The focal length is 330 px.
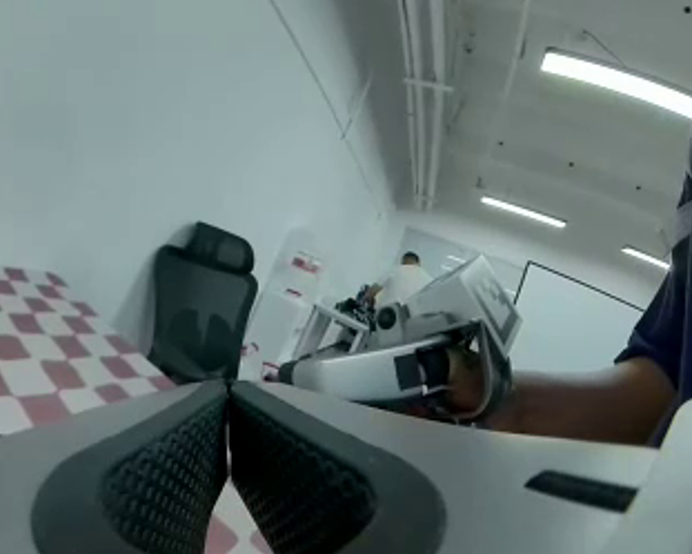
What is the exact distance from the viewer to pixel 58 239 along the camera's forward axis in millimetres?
737

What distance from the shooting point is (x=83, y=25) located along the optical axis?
528mm

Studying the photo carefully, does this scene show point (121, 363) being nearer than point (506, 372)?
No

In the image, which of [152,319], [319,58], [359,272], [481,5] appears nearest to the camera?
[152,319]

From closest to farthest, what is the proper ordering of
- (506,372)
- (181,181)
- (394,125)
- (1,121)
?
(506,372), (1,121), (181,181), (394,125)

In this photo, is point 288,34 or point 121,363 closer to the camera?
point 121,363

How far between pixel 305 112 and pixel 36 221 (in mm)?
1558

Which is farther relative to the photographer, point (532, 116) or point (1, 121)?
point (532, 116)

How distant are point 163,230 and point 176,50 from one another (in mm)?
684

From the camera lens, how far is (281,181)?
1.852m

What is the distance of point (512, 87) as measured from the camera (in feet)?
10.869

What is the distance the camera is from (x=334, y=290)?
3.861 m

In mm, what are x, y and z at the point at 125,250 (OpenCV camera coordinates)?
(-764, -73, 1008)

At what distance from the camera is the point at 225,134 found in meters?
1.260

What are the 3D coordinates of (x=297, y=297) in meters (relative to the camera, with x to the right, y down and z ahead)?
(-0.306, 0.132, 2.178)

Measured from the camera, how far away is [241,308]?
146.1 cm

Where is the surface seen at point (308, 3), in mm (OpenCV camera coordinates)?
(-98, -1390, 1396)

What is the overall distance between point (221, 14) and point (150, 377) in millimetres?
1245

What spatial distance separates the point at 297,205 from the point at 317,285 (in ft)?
1.807

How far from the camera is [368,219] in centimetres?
402.3

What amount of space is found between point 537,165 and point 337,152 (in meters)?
3.468

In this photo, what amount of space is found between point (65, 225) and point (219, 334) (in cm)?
77.2

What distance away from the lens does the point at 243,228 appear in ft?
5.494
